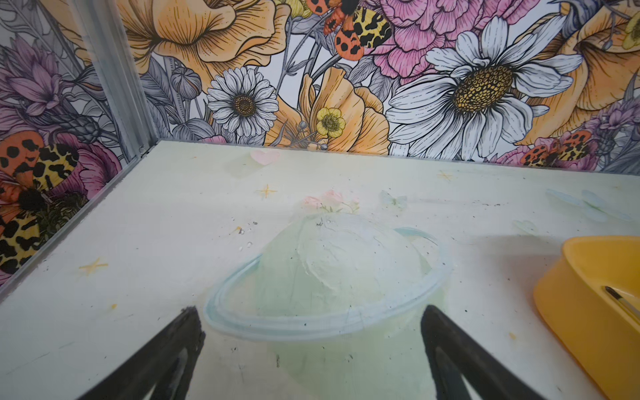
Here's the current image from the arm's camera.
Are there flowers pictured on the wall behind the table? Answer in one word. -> Yes
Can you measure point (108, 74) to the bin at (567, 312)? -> About 63 cm
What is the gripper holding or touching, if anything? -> The gripper doesn't appear to be holding or touching anything.
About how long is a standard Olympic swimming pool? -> 50 meters
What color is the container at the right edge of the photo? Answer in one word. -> Yellow
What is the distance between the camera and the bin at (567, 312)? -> About 20 cm
